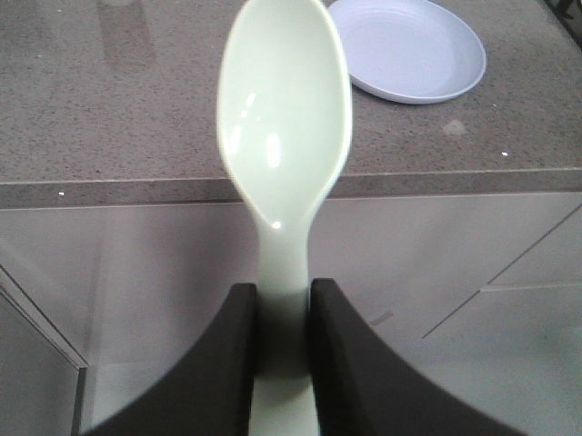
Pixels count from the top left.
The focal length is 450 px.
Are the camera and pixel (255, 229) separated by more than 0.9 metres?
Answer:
no
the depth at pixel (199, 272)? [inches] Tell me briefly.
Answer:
The z-distance from the camera to pixel (199, 272) is 26.6 inches.
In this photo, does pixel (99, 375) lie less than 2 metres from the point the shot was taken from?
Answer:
yes
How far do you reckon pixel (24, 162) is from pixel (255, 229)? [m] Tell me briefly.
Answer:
The real-world distance between pixel (24, 162) and pixel (255, 229) is approximately 0.272 metres.
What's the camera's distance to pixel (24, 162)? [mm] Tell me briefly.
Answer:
In camera coordinates, pixel (24, 162) has a depth of 462 millimetres.
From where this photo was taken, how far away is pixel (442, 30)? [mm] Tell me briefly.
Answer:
The estimated depth of pixel (442, 30) from the camera is 651 millimetres.
